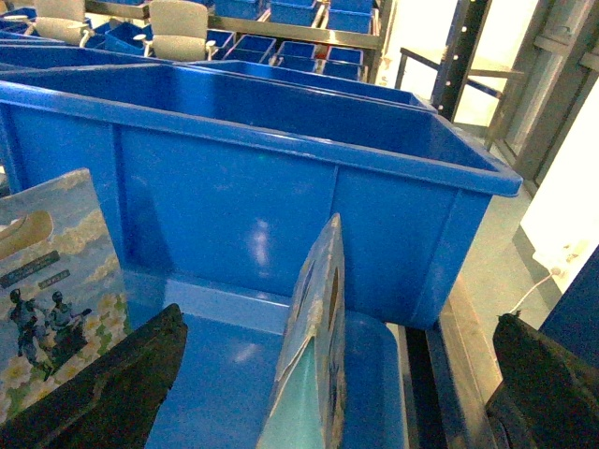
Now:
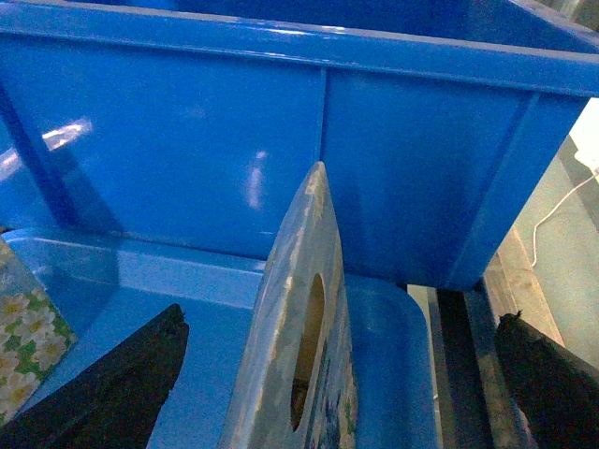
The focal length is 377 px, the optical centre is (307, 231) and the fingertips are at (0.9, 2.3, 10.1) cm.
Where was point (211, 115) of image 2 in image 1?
[249, 187]
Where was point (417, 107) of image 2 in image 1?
[393, 190]
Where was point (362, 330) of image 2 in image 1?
[351, 351]
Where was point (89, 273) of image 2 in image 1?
[143, 296]
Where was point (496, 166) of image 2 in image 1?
[440, 233]
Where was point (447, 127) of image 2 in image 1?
[411, 207]
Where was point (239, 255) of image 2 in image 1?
[248, 288]
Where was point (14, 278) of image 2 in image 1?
[115, 281]
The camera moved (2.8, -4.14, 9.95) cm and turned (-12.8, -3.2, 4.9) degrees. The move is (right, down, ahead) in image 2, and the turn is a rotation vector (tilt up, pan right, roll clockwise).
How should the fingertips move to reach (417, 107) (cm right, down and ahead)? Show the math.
Match in image 1: (393, 190)
Lens distortion: small, but the parallax is too slight for a reliable depth
Depth by eye ≈ 17.8 cm
Right of the camera = (x - centre x) * depth / focal length = (417 - 307) * 17.8 / 377 = 5.2 cm
Down from the camera = (y - centre y) * depth / focal length = (107 - 231) * 17.8 / 377 = -5.9 cm
Offset = (right, down, depth) - fingertips = (5.2, -5.9, 17.8) - (0.9, 2.3, 10.1) = (4.3, -8.2, 7.7) cm
Between the fingers? no
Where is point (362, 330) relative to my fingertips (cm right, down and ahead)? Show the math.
Match in image 1: (351, 351)
Lens distortion: small
Without the rotation = (351, 351) rotated by (12.8, 3.2, -4.9) degrees = (376, 259)
Parallax in y = 259 - 330 = -71 px
Pixels from centre = 259 - 231 = 28 px
Depth = (focal length * move down - pixels from centre * move ahead) / parallax = (377 * (-4.14) - 28 * 9.95) / (-71) = (-1560.78 - 278.6) / (-71) = -1839.38 / (-71) = 25.9 cm
Right of the camera = (x - centre x) * depth / focal length = (362 - 307) * 25.9 / 377 = 3.8 cm
Down from the camera = (y - centre y) * depth / focal length = (330 - 231) * 25.9 / 377 = 6.8 cm
Offset = (right, down, depth) - fingertips = (3.8, 6.8, 25.9) - (0.9, 2.3, 10.1) = (2.9, 4.5, 15.8) cm
Between the fingers? no
